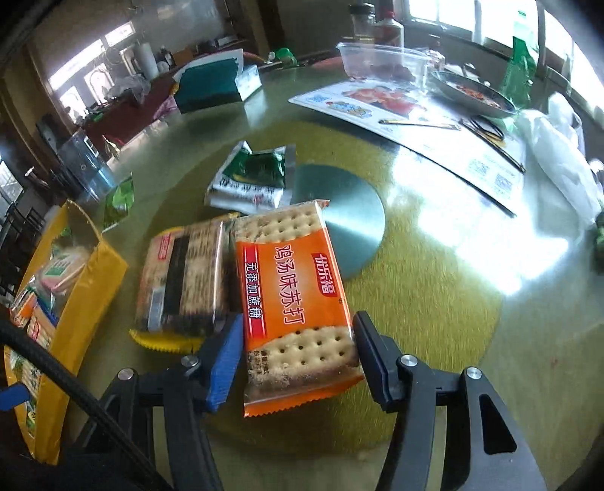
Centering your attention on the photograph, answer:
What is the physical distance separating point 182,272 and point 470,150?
0.30 metres

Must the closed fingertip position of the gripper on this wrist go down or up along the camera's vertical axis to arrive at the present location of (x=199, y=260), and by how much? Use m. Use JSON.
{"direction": "up", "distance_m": 0.033}

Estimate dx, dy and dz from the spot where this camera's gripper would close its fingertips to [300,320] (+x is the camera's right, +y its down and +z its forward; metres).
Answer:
(-0.001, -0.005, -0.020)

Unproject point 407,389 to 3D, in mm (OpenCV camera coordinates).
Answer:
(37, 45, 63)

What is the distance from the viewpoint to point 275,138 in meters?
0.24

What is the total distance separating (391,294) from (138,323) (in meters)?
0.17

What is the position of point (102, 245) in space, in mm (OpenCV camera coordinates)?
(-157, -8, 136)

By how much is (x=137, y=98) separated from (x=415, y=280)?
1.38 metres

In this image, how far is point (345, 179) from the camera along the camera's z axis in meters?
0.18

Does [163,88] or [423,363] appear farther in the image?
[163,88]

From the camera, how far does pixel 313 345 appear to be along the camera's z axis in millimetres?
103

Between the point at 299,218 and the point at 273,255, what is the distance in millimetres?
29

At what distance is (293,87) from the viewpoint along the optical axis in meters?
0.33

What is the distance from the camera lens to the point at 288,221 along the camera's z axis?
14.1 cm

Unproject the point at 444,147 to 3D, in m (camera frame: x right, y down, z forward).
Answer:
(0.155, -0.115, 0.193)

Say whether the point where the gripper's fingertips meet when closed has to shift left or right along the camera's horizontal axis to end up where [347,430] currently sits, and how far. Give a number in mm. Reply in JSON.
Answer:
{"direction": "right", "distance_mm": 25}

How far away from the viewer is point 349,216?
166mm

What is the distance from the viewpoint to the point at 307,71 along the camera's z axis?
380 millimetres

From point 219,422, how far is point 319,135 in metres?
0.27

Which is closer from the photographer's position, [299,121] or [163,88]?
[299,121]

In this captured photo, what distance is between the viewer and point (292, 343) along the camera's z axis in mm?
104

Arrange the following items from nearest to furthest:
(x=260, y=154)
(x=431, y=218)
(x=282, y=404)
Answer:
(x=282, y=404) → (x=431, y=218) → (x=260, y=154)

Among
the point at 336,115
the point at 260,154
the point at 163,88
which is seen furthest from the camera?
the point at 163,88

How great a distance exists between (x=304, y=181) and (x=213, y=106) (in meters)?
0.29

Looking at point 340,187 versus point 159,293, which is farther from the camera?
point 340,187

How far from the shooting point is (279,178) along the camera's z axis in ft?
0.58

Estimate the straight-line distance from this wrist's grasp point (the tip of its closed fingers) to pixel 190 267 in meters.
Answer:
0.08
